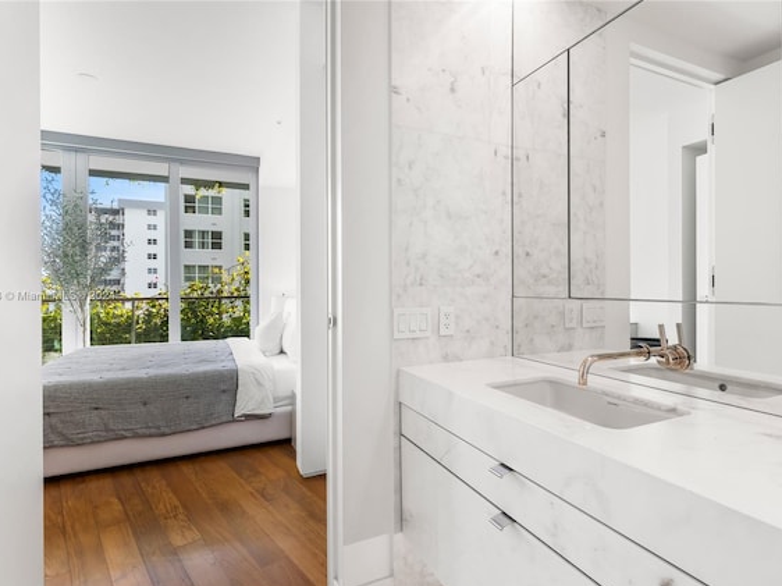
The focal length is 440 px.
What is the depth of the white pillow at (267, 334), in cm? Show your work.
Endpoints: (274, 312), (269, 356)
Actual span ≈ 39.1 cm
Apparent span = √((274 - 269)² + (356 - 312)²) = 44 px
Depth = focal length · actual span / apparent span = 440 · 39.1 / 44 = 391.0 cm
